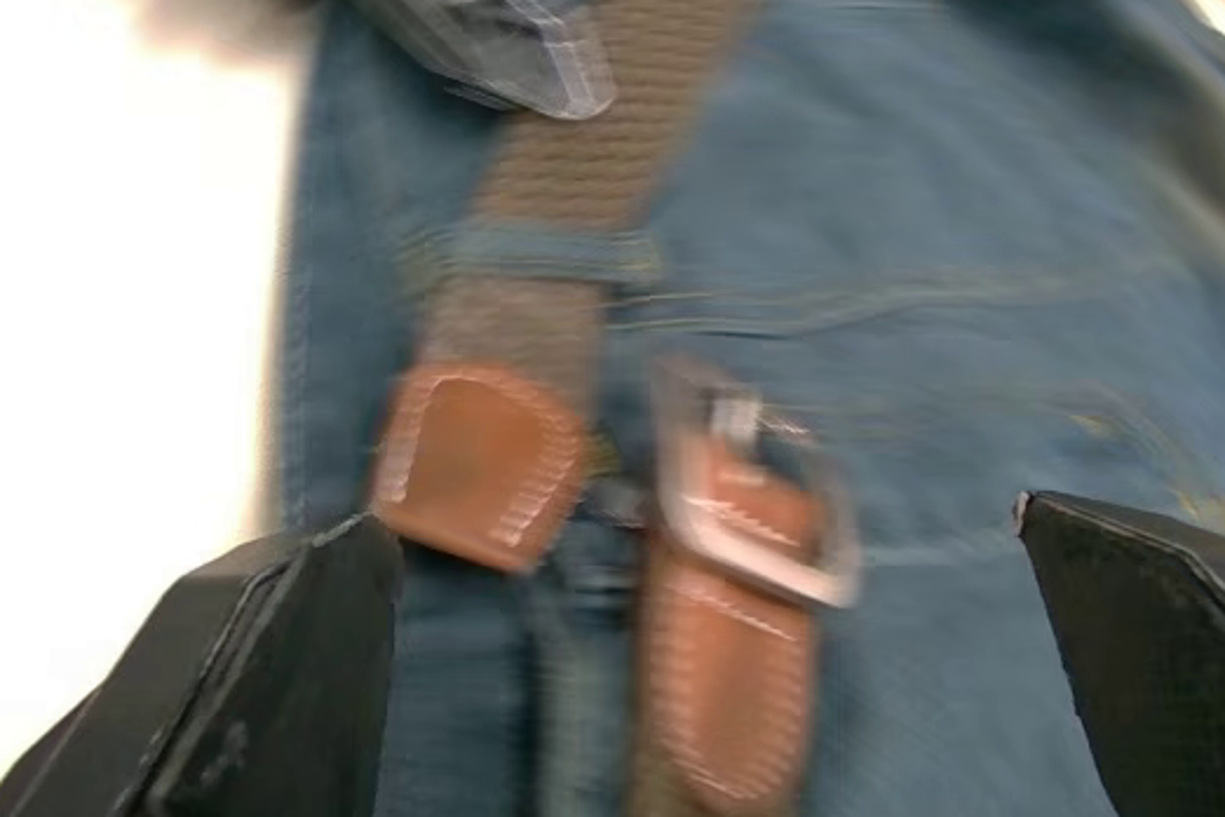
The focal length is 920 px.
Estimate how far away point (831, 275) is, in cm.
22.7
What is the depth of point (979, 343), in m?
0.23
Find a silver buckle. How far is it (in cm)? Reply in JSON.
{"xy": [700, 400], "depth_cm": 17.6}
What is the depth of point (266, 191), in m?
0.20
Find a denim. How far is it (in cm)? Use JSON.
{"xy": [1003, 219], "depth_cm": 27.0}
